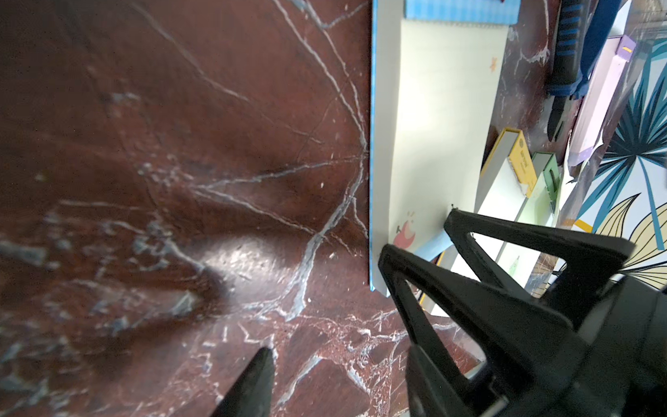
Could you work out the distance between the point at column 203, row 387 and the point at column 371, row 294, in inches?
3.8in.
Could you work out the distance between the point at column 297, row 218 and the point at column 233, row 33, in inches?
2.5in.
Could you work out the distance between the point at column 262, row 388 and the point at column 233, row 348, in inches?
1.5in.
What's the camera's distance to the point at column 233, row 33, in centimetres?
7.9cm.
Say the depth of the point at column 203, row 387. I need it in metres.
0.112m.
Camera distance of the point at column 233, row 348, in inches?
4.5in.
